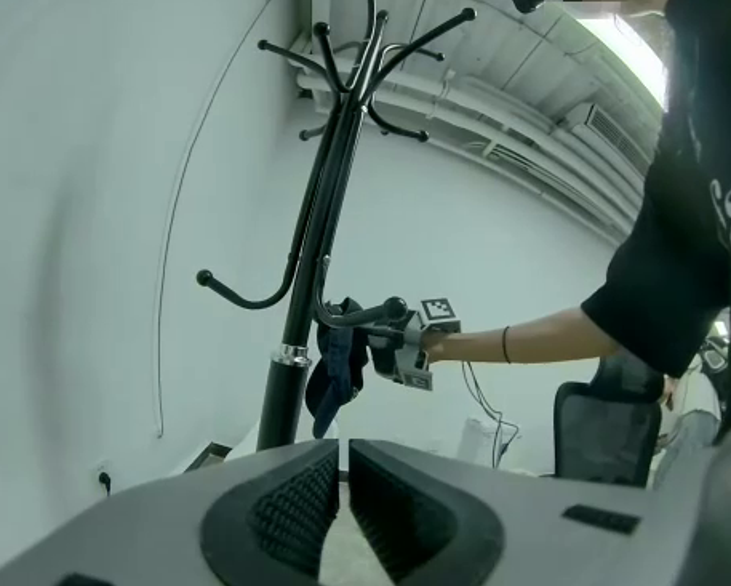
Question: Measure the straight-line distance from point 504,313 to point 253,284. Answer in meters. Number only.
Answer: 1.78

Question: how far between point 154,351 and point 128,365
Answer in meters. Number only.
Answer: 0.14

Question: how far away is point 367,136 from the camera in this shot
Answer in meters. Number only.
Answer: 1.66

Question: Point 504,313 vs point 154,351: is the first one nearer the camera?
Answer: no

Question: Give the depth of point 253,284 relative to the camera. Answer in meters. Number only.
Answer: 1.43

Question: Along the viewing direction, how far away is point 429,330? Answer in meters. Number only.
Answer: 0.41

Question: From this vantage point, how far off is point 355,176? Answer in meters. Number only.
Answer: 1.62

